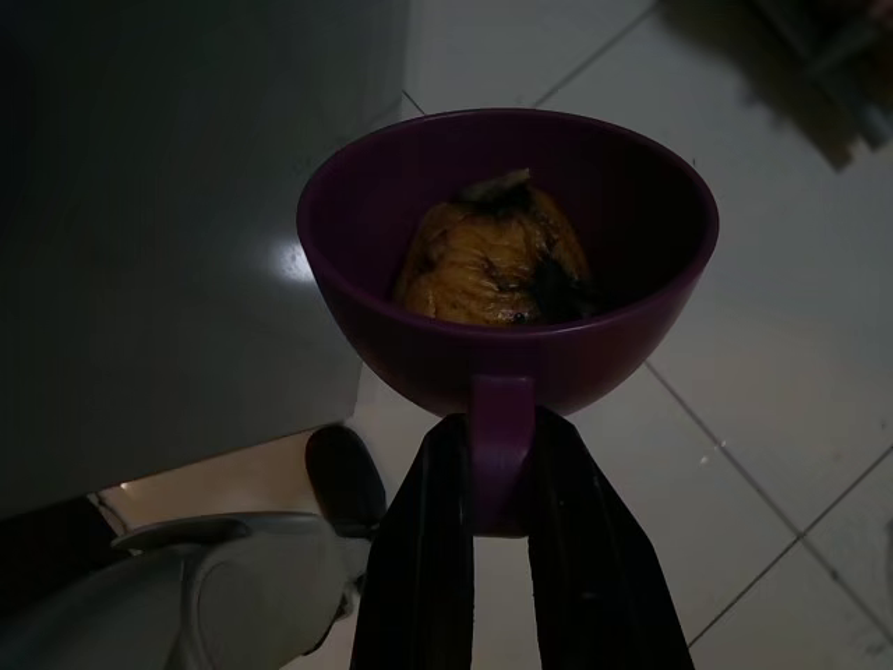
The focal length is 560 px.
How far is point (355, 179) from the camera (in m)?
0.146
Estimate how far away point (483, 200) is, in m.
0.160
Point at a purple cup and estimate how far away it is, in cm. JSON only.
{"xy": [475, 359], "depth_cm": 9.7}
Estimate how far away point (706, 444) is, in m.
0.609
